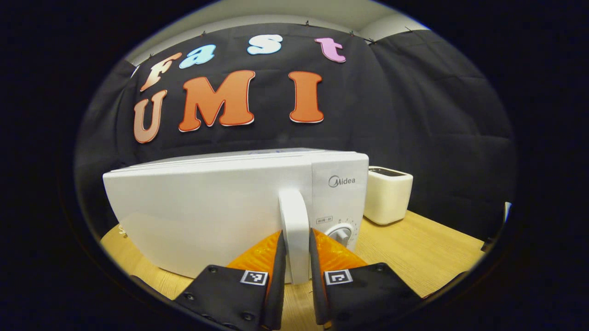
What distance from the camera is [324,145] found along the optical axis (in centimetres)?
66.3

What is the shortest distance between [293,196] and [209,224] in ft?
0.291

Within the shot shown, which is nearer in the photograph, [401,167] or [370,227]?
[370,227]

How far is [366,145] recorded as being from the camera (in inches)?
27.53

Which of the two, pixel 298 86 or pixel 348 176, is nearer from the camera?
pixel 348 176

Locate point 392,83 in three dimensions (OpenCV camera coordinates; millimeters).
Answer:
(666, -646, 667)

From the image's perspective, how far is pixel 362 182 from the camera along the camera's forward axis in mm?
145

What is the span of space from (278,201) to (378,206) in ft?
1.130

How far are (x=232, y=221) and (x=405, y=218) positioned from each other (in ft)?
1.603

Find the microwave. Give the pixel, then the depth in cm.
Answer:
(206, 216), 11.4 cm

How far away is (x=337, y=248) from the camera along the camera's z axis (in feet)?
0.313

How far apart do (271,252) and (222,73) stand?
801 millimetres

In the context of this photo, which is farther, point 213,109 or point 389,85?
point 389,85

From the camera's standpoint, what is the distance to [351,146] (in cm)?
68.9

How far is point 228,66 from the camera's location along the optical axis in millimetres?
511

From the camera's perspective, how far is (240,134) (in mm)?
581

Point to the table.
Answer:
(414, 253)

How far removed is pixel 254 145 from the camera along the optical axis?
600 millimetres

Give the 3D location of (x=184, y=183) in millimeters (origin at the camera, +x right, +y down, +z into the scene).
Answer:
(-99, 16, 106)
